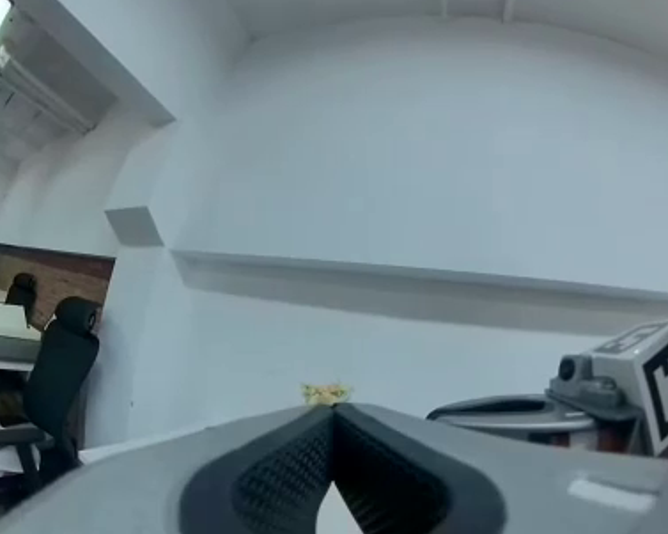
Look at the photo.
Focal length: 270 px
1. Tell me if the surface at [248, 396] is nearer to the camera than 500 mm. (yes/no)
no
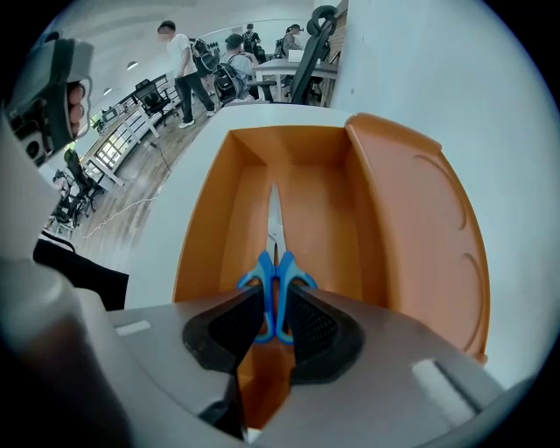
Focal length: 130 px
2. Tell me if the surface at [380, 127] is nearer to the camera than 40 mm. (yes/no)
no
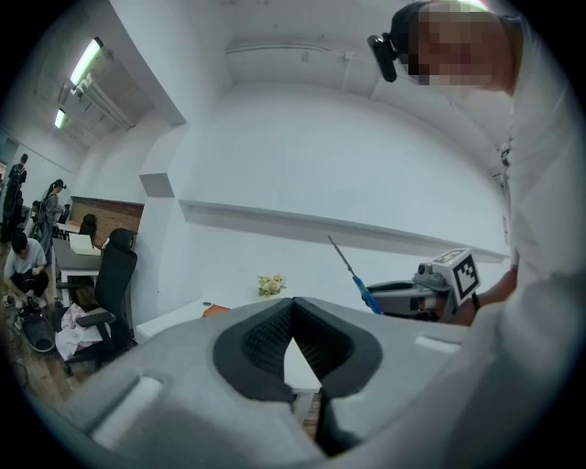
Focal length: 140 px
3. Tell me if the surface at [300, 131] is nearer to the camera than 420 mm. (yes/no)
no
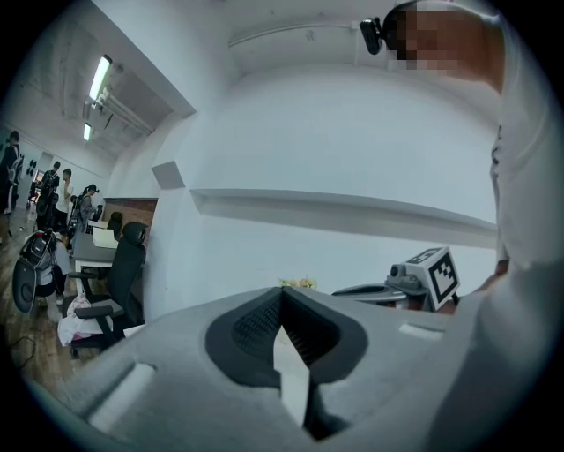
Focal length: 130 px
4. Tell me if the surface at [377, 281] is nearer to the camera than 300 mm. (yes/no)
no
